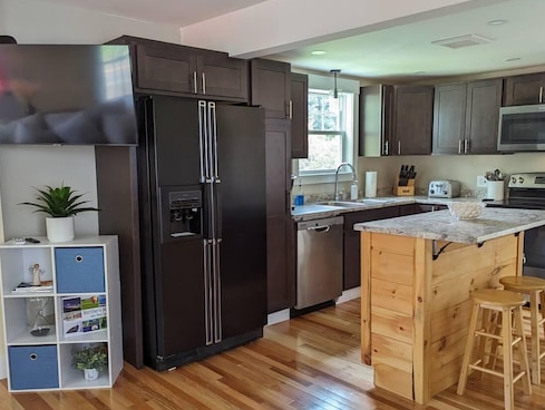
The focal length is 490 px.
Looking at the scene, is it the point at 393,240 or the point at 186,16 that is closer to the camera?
the point at 393,240

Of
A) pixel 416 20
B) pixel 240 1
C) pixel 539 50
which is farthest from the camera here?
pixel 539 50

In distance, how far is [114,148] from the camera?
3253 mm

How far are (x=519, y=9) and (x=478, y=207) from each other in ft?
4.14

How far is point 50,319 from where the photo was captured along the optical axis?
323 cm

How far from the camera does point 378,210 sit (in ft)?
16.2

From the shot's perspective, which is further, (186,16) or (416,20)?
(186,16)

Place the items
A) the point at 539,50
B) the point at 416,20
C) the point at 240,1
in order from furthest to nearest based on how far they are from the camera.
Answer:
the point at 539,50 > the point at 240,1 > the point at 416,20

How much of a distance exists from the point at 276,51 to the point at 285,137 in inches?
32.9

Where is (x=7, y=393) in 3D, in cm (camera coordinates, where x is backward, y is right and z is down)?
(-292, -161, 115)

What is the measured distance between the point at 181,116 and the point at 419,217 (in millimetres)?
1672

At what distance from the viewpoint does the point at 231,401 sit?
281cm

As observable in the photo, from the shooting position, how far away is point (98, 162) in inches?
137

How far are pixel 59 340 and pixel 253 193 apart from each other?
1.62m

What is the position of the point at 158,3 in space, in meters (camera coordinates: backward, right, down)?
(-3.27, -0.75, -1.33)

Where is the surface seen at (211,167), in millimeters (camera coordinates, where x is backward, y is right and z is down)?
(-3339, -418, -253)

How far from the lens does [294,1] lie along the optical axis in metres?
3.12

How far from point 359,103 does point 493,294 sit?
10.6 feet

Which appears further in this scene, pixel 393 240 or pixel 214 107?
pixel 214 107

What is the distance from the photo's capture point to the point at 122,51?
285cm

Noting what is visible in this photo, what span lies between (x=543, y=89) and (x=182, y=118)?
11.6ft

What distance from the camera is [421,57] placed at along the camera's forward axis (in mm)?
4511

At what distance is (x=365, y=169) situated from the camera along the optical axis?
5783 millimetres
